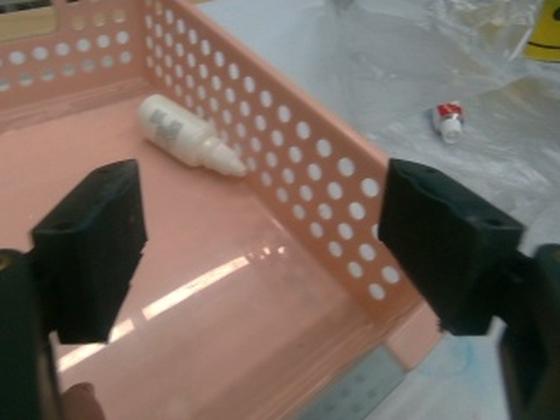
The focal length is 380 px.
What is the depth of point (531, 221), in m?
0.263
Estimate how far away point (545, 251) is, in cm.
7.1
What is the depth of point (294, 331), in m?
0.191
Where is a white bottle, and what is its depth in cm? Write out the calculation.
Position in the image: (188, 133)
Edge pixels: (139, 109), (246, 172)
Apparent size = √((246 - 139)² + (172 - 109)²) = 124 px
True size ≈ 8.3 cm
Depth = focal length × true size / apparent size = 380 × 8.3 / 124 = 25.4 cm
